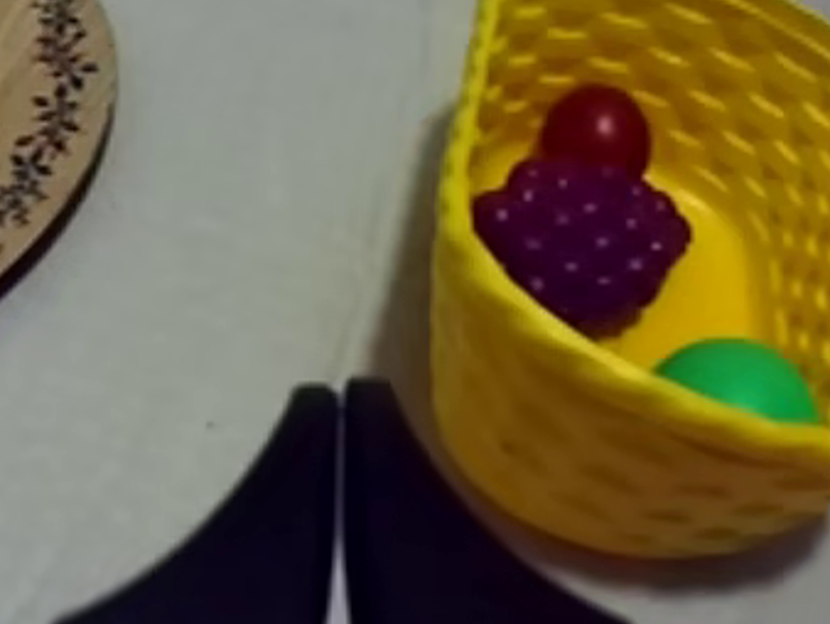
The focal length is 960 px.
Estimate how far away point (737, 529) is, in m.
0.246
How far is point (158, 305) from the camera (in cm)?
31.5
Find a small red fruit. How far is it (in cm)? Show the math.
Pixel: (600, 126)
Edges: (547, 116), (648, 136)
Size in the image = sqrt((648 - 547)**2 + (136 - 116)**2) = 103 px
Real size ~ 4.2 cm
Depth = focal length * real size / size in the image = 960 * 4.2 / 103 = 39.1 cm
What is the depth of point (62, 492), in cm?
26.1
